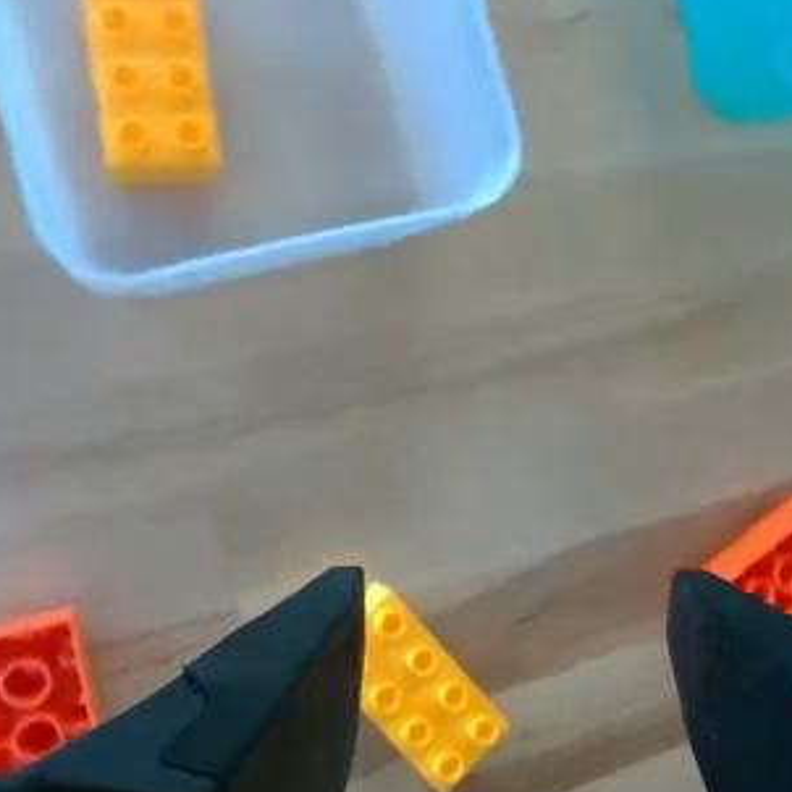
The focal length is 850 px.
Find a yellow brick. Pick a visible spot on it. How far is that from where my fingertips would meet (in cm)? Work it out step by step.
Where the fingertips would meet: at (532, 612), depth ≈ 11.0 cm
Yellow brick: at (428, 706), depth ≈ 27.4 cm
Ahead = object depth - fingertip depth = 27.4 - 11.0 = 16.4 cm
Right of the fingertips ≈ -1.8 cm
Down from the fingertips ≈ 5.9 cm
Distance = √(ahead² + right² + down²) = √(16.4² + (-1.8)² + 5.9²) = 17.5 cm
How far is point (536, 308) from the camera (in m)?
0.31
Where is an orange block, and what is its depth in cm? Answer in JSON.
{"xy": [790, 562], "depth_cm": 32.5}
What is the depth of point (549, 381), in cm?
31.2
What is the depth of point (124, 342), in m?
0.26
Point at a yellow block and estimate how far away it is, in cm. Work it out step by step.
Position in the image: (161, 132)
Opposite edges: (95, 88), (207, 74)
Apparent size = √((207 - 95)² + (88 - 74)²) = 113 px
Physical size ≈ 3.1 cm
Distance from the camera = focal length · physical size / apparent size = 850 · 3.1 / 113 = 23.3 cm
